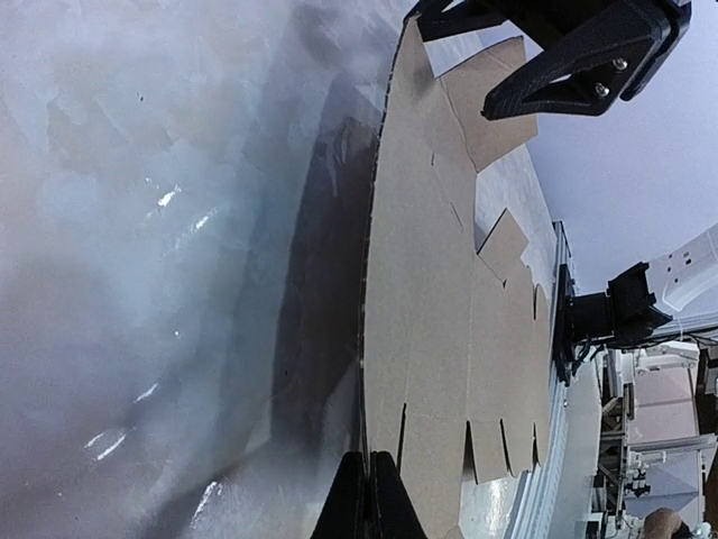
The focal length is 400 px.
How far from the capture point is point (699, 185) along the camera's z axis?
48.6cm

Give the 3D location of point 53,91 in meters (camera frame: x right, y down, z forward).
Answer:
(-0.081, -0.047, 0.075)

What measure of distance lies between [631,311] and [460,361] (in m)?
0.341

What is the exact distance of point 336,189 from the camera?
0.531 ft

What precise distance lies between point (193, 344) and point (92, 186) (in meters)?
0.050

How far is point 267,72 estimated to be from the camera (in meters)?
0.140

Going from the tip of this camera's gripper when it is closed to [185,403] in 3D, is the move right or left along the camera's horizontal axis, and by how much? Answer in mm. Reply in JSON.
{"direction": "left", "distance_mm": 48}

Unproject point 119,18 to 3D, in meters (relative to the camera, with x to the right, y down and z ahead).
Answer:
(-0.076, -0.079, 0.091)

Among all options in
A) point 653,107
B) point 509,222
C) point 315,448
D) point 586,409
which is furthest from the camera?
point 586,409

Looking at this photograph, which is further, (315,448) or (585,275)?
(585,275)

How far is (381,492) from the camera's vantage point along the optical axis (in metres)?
0.072

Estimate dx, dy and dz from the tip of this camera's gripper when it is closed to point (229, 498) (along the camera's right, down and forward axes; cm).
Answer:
(-3.9, 1.5, 0.4)

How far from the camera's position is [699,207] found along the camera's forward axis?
50.6cm

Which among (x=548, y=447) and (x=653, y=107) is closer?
(x=548, y=447)

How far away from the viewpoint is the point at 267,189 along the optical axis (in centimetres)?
13.2

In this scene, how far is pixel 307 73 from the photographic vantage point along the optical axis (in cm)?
16.1

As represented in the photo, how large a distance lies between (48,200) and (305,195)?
92mm

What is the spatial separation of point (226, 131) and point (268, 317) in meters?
0.063

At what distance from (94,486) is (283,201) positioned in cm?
10.8

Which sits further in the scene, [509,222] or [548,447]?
[548,447]

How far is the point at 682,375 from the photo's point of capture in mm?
3212

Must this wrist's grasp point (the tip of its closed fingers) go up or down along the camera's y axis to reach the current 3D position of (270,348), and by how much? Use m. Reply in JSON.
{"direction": "up", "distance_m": 0.026}

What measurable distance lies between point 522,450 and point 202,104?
0.326 metres

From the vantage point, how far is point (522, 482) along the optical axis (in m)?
0.297

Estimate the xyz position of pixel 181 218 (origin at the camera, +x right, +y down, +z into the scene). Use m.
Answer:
(-0.051, -0.015, 0.104)

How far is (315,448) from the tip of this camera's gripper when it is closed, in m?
0.039

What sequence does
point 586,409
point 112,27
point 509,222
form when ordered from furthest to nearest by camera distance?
1. point 586,409
2. point 509,222
3. point 112,27
